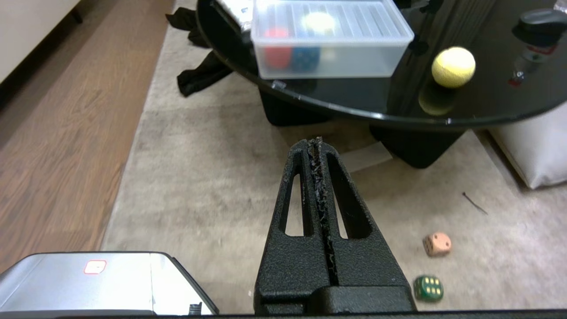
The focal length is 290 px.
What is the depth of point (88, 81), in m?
1.154
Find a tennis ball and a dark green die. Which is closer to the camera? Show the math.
Tennis ball: pixel (453, 67), depth ≈ 44.6 cm
Dark green die: pixel (428, 286), depth ≈ 62.8 cm
Comparison: 44.6 < 62.8
Closer: tennis ball
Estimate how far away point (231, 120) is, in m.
0.986
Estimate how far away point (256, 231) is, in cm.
73.7
